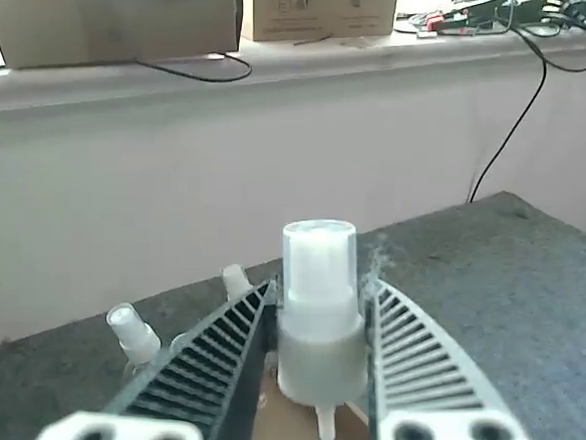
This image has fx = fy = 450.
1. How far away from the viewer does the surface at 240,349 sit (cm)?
10.5 cm.
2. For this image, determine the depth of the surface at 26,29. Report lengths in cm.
33.2 cm.
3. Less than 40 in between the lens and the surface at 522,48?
Yes.
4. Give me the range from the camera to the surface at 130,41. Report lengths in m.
0.357 m.
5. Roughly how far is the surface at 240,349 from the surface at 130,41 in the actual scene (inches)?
12.7 in.
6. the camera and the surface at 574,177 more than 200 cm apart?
No.
